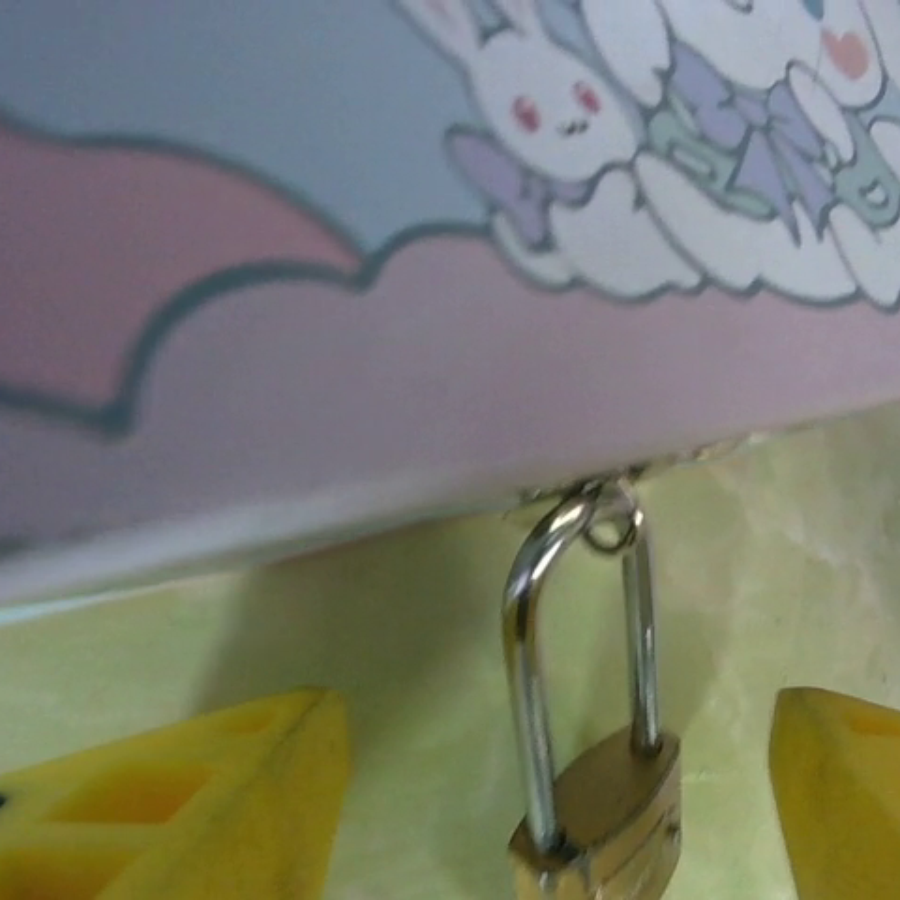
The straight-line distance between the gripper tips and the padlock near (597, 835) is 2.3 cm.
